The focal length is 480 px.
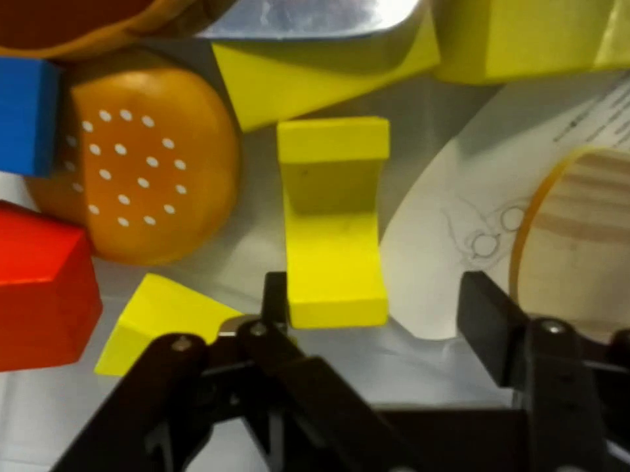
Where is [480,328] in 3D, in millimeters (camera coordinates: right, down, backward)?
(50, 28, -150)

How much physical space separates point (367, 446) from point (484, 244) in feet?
0.376

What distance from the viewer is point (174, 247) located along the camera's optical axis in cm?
15.5

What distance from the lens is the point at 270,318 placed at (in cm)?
12.8

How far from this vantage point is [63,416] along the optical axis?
0.743ft

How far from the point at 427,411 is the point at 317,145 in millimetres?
77

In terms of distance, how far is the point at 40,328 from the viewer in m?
0.141

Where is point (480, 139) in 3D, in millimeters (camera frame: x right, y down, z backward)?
(54, -31, -160)

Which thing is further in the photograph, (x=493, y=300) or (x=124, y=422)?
(x=493, y=300)

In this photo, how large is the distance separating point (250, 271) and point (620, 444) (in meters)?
0.124

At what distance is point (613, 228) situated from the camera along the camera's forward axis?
159mm

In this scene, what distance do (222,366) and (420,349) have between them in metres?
0.104

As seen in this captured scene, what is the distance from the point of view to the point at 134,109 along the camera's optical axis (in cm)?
13.6

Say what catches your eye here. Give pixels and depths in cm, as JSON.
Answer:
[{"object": "curved yellow block", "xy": [334, 227], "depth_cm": 15.5}, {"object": "red block", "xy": [14, 288], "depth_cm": 13.0}]

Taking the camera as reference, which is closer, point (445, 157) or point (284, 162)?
point (284, 162)

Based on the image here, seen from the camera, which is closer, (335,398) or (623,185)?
(335,398)

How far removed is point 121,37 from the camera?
0.129 m

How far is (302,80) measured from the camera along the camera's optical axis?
0.137 meters
